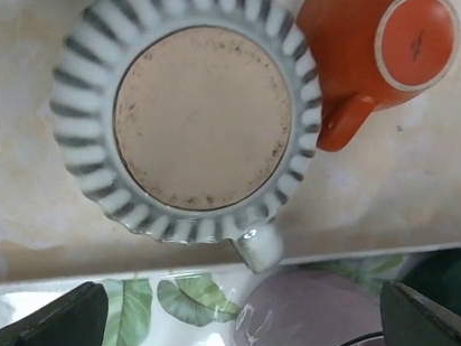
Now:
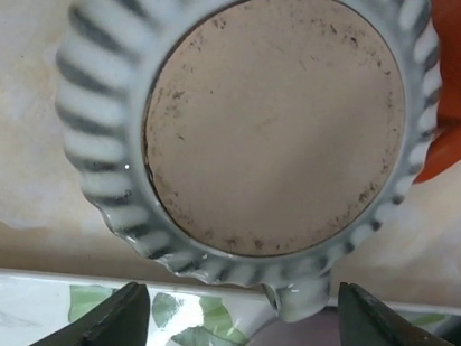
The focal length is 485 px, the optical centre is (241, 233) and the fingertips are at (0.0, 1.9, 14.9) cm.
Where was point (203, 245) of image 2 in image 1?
[172, 207]
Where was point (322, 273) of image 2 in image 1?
[268, 220]
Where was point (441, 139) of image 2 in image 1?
[339, 109]
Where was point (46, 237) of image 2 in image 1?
[64, 252]
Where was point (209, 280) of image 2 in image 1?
[186, 240]
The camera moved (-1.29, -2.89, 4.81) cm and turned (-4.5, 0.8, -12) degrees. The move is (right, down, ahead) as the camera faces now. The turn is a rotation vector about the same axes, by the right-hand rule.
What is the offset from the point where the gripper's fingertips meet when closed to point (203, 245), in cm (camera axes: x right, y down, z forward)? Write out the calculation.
Match in image 1: (172, 207)
Lens distortion: small
Without the rotation = (172, 207) rotated by (4.5, -0.8, 12) degrees = (176, 154)
Shift in y = 154 - 245 = -91 px
Pixels from centre = 154 - 233 = -79 px
Depth = (focal length * move down - pixels from centre * move ahead) / shift = (485 * (-2.89) - (-79) * 4.81) / (-91) = (-1401.65 - (-379.99)) / (-91) = -1021.66 / (-91) = 11.2 cm
Right of the camera = (x - centre x) * depth / focal length = (203 - 241) * 11.2 / 485 = -0.9 cm
Down from the camera = (y - centre y) * depth / focal length = (245 - 233) * 11.2 / 485 = 0.3 cm
Offset = (right, down, depth) - fingertips = (-0.9, 0.3, 11.2) - (0.0, 1.9, 14.9) = (-0.9, -1.6, -3.7) cm
Is that point where the fingertips would close? no
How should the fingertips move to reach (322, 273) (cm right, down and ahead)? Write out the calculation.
Match in image 1: (268, 220)
Lens distortion: small
Without the rotation = (268, 220) rotated by (4.5, -0.8, 12) degrees = (267, 187)
Shift in y = 187 - 273 = -86 px
Pixels from centre = 187 - 233 = -46 px
Depth = (focal length * move down - pixels from centre * move ahead) / shift = (485 * (-2.89) - (-46) * 4.81) / (-86) = (-1401.65 - (-221.26)) / (-86) = -1180.39 / (-86) = 13.7 cm
Right of the camera = (x - centre x) * depth / focal length = (322 - 241) * 13.7 / 485 = 2.3 cm
Down from the camera = (y - centre y) * depth / focal length = (273 - 233) * 13.7 / 485 = 1.1 cm
Offset = (right, down, depth) - fingertips = (2.3, 1.1, 13.7) - (0.0, 1.9, 14.9) = (2.3, -0.8, -1.2) cm
Is that point where the fingertips would close? maybe
